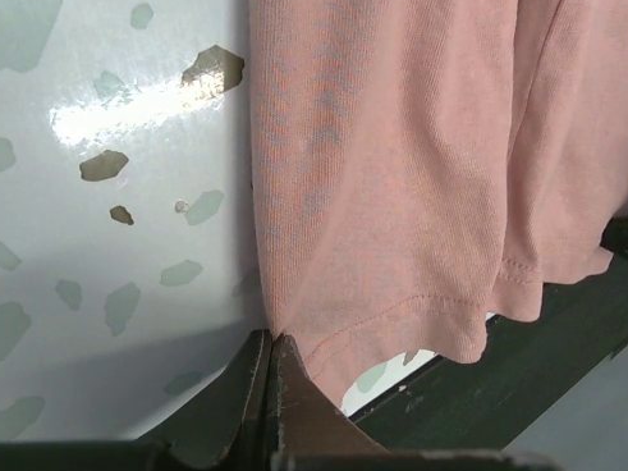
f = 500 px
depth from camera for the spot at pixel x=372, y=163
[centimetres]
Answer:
15.2 centimetres
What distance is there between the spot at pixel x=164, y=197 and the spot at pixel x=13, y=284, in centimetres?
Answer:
3.8 centimetres
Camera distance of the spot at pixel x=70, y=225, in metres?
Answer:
0.108 metres
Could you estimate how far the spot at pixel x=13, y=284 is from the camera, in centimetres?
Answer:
10.4 centimetres
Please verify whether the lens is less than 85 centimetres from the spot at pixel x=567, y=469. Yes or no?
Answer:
yes
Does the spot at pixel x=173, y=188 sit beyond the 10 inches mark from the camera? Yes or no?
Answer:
no
